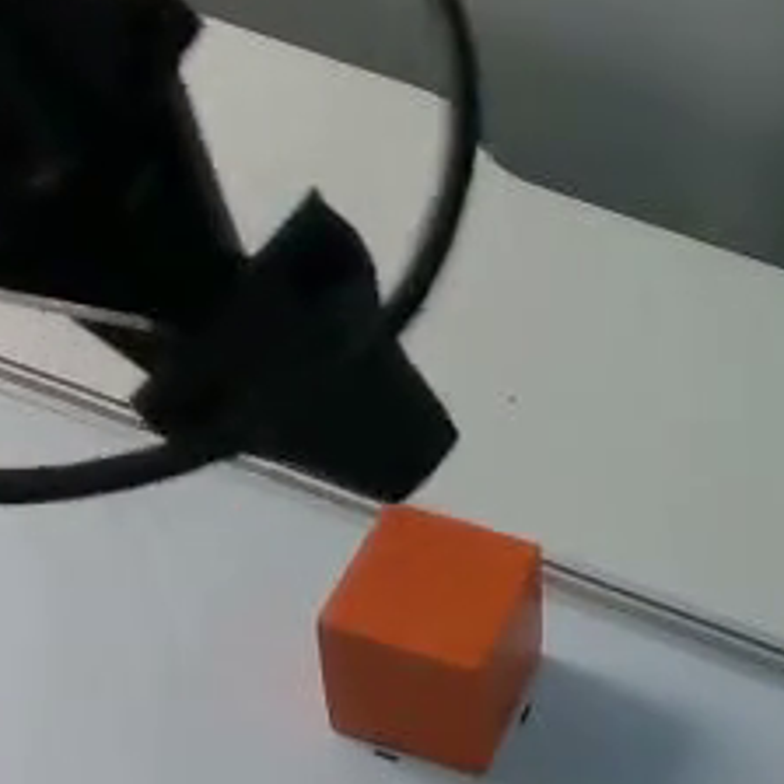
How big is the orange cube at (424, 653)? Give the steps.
Physical span ≈ 7.1 cm
Opposite edges: (394, 754), (465, 523)
Apparent span = √((465 − 394)² + (754 − 523)²) = 242 px
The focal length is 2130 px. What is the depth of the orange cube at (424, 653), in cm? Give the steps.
Depth = focal length × physical span / apparent span = 2130 × 7.1 / 242 = 62.5 cm
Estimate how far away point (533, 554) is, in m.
0.603
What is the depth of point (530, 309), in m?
0.756
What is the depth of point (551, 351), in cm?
74.1
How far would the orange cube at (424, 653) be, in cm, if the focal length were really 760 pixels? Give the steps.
Depth = focal length × physical span / apparent span = 760 × 7.1 / 242 = 22.3 cm
